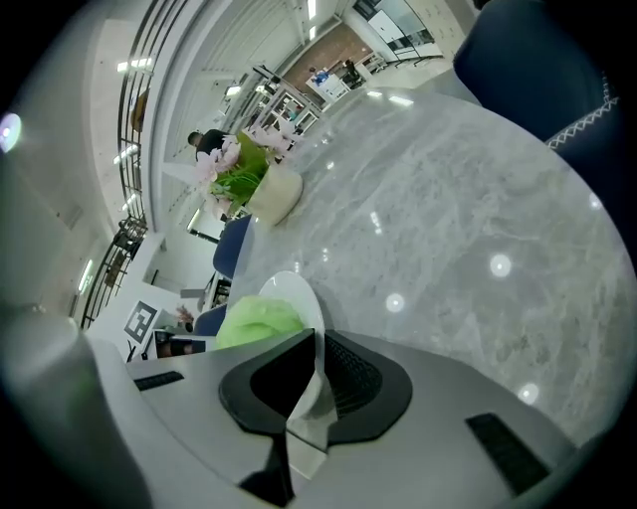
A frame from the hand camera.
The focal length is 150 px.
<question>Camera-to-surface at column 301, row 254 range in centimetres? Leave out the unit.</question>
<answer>20.5</answer>
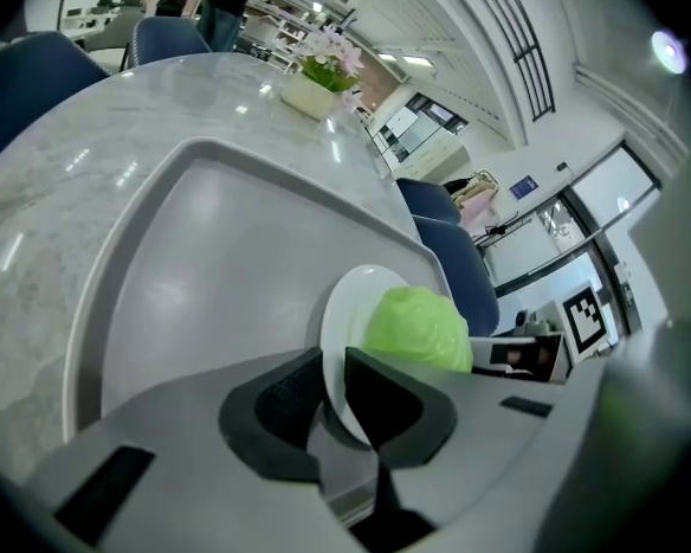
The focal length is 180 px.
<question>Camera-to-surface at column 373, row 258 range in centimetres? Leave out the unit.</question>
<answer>20.8</answer>
